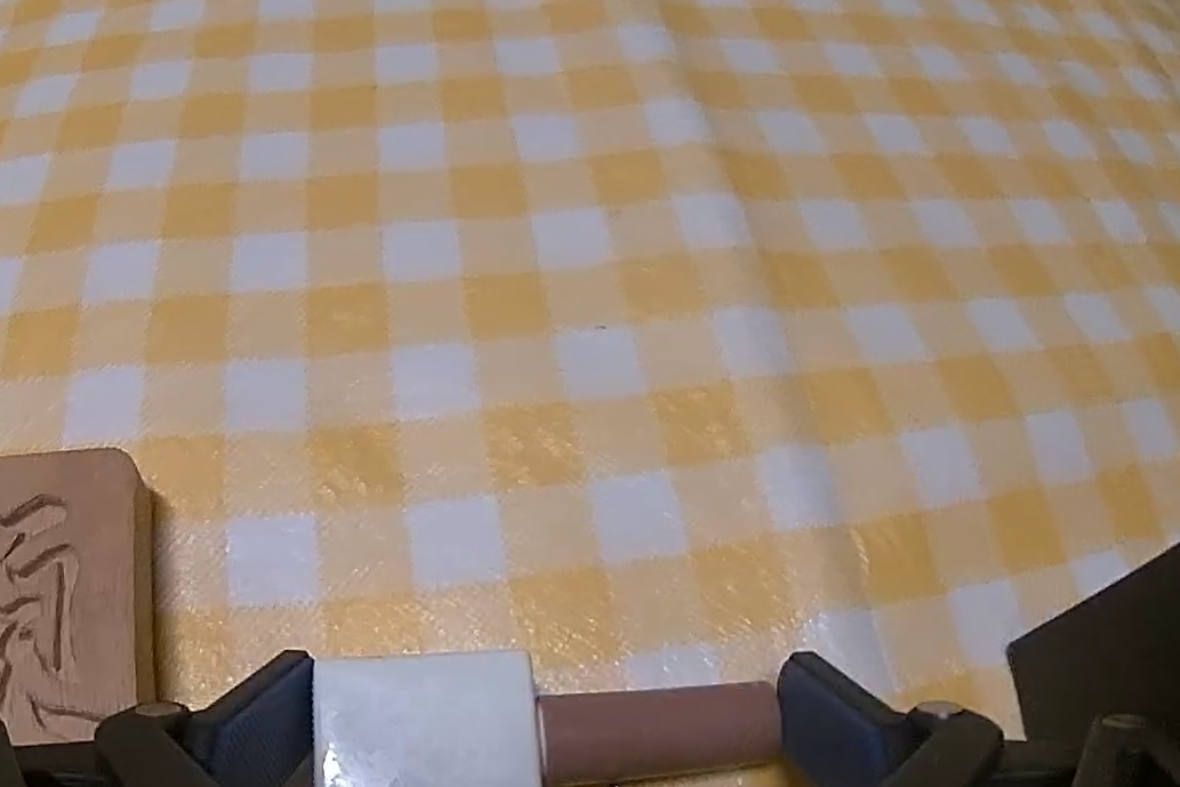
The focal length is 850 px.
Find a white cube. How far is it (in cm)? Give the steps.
Pixel: (415, 739)
Edges: (314, 747), (538, 738)
Span in pixels = sqrt((538 - 314)^2 + (747 - 738)^2) = 224 px
Physical span ≈ 3.7 cm
Depth = focal length * physical span / span in pixels = 850 * 3.7 / 224 = 14.0 cm
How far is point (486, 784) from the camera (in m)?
0.133
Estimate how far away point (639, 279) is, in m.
0.217
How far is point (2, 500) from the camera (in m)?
0.149
